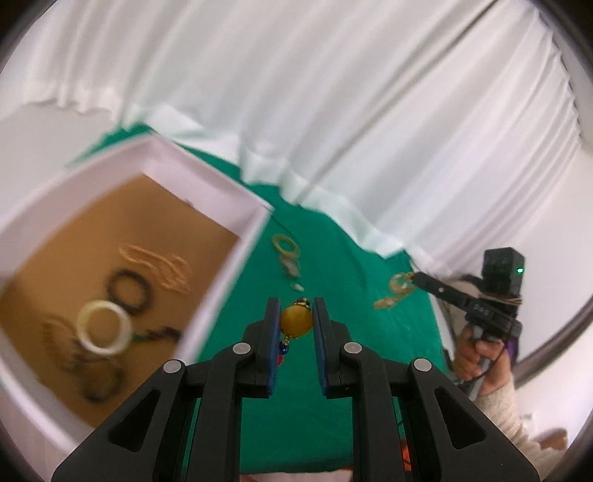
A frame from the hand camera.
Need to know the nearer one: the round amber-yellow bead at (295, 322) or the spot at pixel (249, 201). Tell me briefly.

I'd say the round amber-yellow bead at (295, 322).

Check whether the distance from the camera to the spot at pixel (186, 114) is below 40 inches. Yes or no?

yes

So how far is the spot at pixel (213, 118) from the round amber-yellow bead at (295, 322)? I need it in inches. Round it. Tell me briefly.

roughly 24 inches

